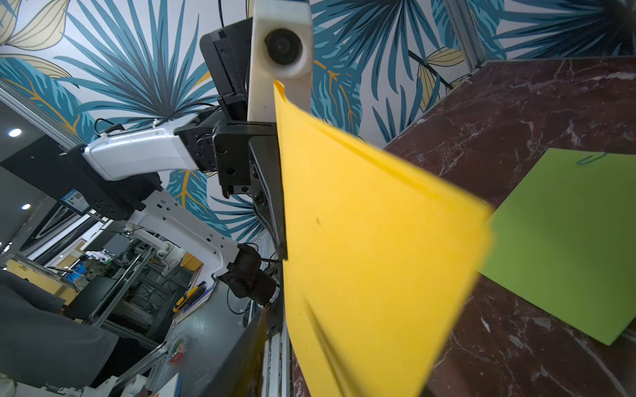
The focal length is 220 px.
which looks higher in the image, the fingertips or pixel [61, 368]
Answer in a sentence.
The fingertips are higher in the image.
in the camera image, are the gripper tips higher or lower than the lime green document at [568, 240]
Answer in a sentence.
In the camera image, the gripper tips appear lower than the lime green document at [568, 240].
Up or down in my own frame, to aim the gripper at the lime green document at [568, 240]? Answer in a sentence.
For pointing at the lime green document at [568, 240], the required vertical shift in the gripper frame is down.
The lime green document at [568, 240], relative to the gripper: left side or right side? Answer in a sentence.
Relative to my fingers, the lime green document at [568, 240] is on my right.
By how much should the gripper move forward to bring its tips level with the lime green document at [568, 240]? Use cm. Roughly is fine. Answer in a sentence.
The forward distance from the fingertips along the approach axis to the lime green document at [568, 240] is 15 cm.
